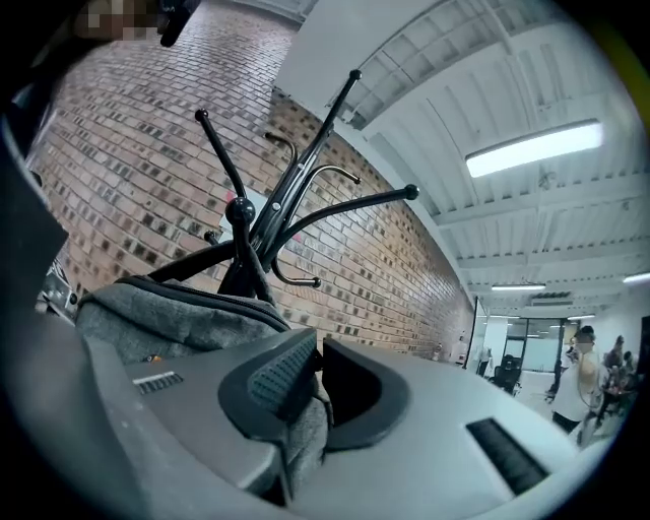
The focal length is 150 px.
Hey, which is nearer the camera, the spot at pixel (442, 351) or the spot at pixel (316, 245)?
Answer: The spot at pixel (316, 245) is closest.
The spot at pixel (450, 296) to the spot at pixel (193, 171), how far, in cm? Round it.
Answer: Around 290cm.
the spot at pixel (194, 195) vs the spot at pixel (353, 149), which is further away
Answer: The spot at pixel (353, 149) is the farther one.
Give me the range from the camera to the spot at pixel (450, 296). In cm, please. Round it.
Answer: That's 181cm.
